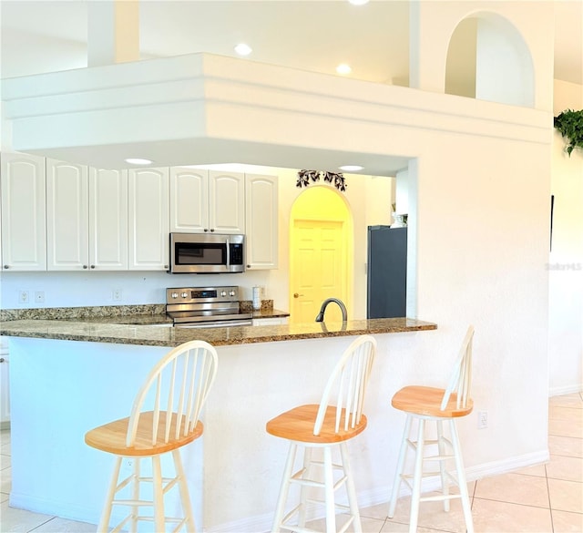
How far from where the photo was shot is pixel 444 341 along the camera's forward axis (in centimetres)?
294

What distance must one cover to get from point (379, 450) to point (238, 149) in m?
1.83

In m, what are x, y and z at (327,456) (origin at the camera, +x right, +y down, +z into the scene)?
(0.15, 0.77, 1.99)

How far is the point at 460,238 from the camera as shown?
9.81 ft

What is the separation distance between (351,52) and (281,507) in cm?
356

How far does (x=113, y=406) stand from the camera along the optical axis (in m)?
2.51

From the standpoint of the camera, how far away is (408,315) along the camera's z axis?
2.96m

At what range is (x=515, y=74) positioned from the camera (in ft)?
10.7

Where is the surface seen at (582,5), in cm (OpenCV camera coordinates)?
(208, -187, 349)

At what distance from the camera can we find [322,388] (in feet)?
8.55

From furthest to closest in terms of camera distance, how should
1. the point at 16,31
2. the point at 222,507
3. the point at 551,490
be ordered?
the point at 16,31 > the point at 551,490 > the point at 222,507

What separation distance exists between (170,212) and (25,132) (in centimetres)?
209

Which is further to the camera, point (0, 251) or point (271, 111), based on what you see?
point (0, 251)

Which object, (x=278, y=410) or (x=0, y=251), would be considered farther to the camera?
(x=0, y=251)

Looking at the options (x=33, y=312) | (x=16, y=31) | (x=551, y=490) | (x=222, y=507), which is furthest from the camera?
(x=33, y=312)

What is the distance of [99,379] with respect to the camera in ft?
8.33

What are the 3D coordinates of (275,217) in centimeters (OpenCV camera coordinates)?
(-16, -51, 505)

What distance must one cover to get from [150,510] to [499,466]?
2.15 metres

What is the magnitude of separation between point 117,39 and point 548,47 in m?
2.71

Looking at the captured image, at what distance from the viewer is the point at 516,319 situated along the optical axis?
3186 millimetres

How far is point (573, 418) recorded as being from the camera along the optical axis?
4250mm

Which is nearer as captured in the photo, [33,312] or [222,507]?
[222,507]

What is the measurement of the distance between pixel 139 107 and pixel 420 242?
5.54 ft
